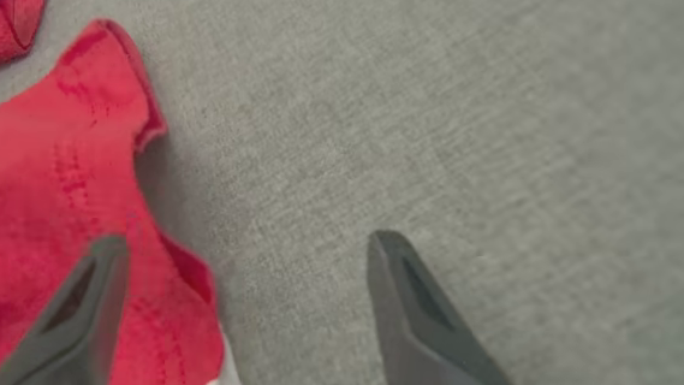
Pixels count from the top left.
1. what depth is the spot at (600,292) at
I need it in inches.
3.6 in
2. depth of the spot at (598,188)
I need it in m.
0.097 m
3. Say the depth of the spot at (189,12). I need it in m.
0.173 m
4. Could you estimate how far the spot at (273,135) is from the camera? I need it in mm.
131 mm
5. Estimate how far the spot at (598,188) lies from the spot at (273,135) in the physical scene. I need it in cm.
6.5 cm
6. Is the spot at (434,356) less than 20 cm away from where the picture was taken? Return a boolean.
True
